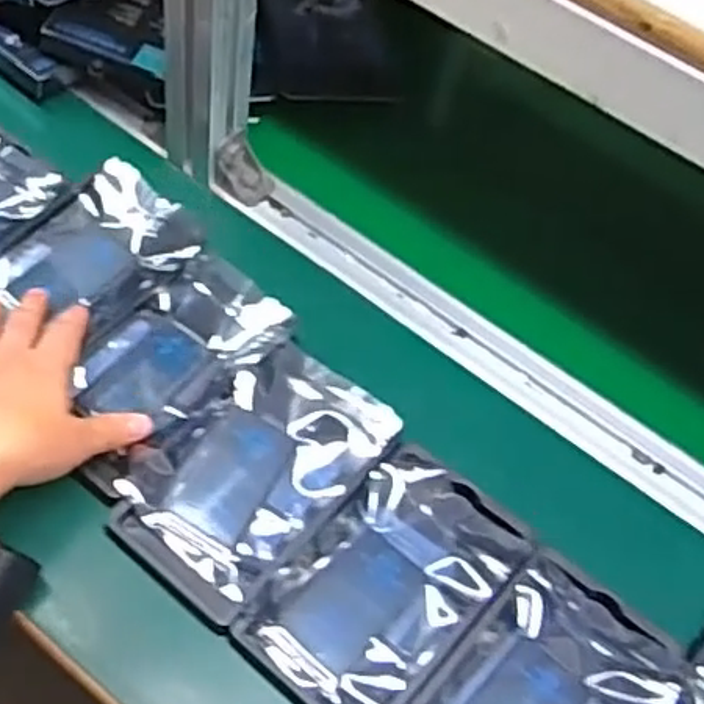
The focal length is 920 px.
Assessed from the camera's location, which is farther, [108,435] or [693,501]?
[693,501]

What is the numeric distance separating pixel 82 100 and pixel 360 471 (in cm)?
35.7

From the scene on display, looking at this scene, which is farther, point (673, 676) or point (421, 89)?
point (421, 89)

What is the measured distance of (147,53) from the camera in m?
0.638

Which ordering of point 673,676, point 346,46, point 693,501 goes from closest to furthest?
1. point 673,676
2. point 693,501
3. point 346,46

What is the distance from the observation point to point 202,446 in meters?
0.514

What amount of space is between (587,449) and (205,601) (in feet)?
0.855

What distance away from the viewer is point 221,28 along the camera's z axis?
1.834 feet

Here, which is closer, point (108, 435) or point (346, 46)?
point (108, 435)

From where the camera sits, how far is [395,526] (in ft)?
1.698

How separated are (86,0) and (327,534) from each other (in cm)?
40.8

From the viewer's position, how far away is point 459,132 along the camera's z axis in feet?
2.451

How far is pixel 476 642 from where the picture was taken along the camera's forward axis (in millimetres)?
489

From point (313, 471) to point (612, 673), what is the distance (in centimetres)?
18.9

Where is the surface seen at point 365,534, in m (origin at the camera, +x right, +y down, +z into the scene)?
(0.006, 0.103, 0.514)

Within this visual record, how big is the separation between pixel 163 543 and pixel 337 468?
10.8 centimetres

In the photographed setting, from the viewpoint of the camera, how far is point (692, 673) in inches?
19.53

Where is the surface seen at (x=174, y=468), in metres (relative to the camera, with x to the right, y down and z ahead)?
(-0.101, 0.066, 0.505)

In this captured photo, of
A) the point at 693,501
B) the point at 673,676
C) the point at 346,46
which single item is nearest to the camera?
the point at 673,676

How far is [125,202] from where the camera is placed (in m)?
0.615

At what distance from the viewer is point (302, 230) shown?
0.644 metres

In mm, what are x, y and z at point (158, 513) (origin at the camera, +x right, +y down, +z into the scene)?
(-108, 90, 494)

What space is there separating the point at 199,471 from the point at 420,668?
159 mm
